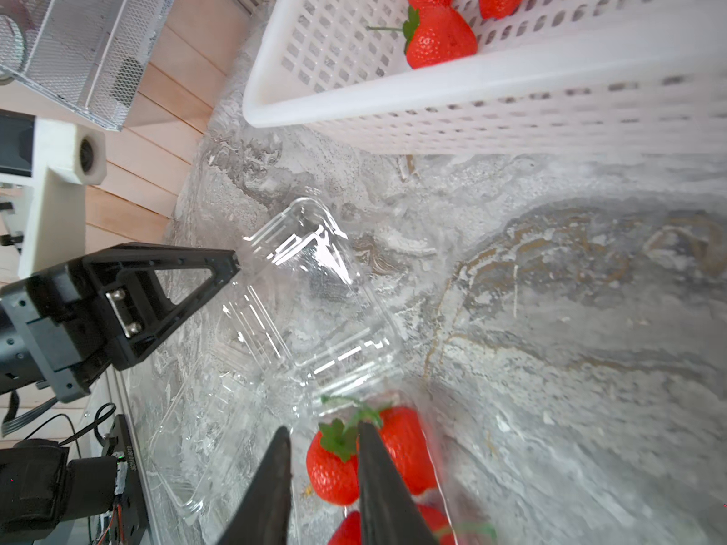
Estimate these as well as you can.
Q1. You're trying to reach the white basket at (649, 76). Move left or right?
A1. right

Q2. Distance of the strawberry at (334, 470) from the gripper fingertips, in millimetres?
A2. 81 mm

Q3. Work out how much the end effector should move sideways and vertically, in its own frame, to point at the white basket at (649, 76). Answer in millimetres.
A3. right: 87 mm and up: 94 mm

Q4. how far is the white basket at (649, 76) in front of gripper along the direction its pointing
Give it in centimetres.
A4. 3.4 cm

